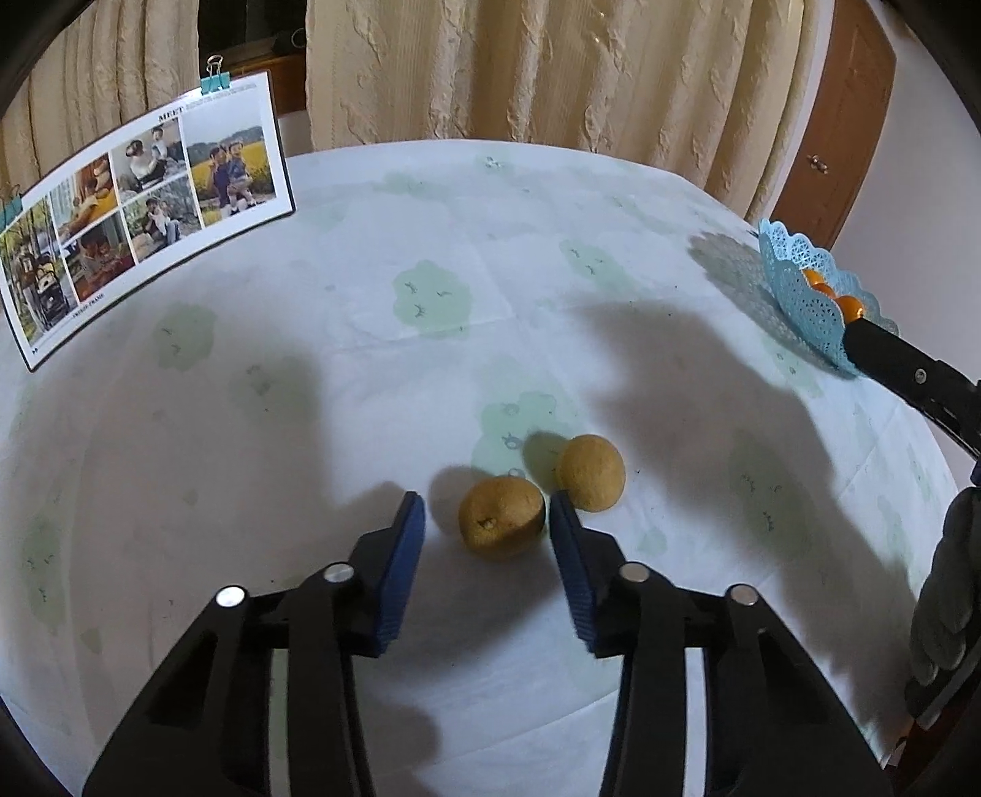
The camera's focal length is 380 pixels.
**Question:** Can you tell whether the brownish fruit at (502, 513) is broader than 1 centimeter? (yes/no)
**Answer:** yes

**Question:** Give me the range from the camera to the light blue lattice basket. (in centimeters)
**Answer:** approximately 20.5 centimeters

